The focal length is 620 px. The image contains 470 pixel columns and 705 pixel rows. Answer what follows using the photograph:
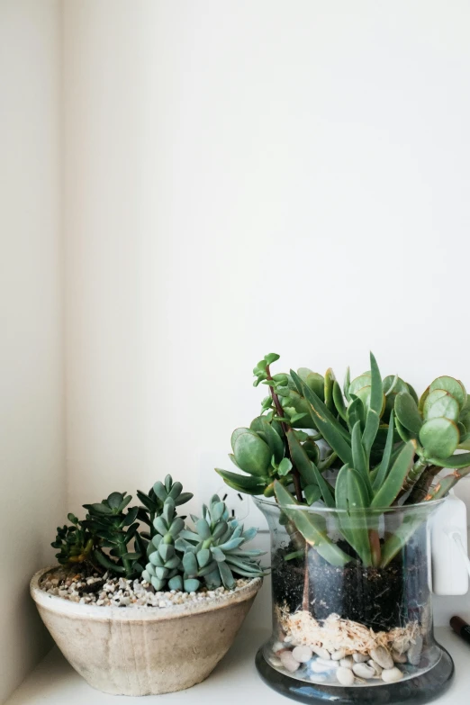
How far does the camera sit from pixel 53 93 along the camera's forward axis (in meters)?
0.82

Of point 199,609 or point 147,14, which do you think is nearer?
point 199,609

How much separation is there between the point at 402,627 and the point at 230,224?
1.74 ft

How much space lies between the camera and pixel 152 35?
85cm

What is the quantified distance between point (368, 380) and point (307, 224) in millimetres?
243

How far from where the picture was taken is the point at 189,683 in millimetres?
646

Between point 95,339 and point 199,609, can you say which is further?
point 95,339

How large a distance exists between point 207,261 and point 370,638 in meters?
0.50

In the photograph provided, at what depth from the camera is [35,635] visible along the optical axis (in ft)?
2.32

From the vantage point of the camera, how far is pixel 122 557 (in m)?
0.69

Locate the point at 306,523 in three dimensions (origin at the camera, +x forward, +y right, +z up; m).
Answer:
(0.60, 0.07, -0.17)

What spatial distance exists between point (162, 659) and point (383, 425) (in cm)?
34

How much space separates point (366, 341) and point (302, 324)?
88 mm

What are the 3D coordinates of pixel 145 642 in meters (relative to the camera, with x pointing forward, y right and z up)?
(0.59, -0.09, -0.28)

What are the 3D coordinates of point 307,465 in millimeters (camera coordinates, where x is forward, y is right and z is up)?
(637, 75, -116)

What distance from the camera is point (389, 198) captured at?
0.83 metres

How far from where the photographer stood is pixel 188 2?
852 mm

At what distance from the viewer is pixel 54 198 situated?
82 cm

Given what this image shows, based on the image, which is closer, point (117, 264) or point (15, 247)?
point (15, 247)

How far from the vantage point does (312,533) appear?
595mm

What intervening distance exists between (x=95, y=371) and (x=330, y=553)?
0.41 meters
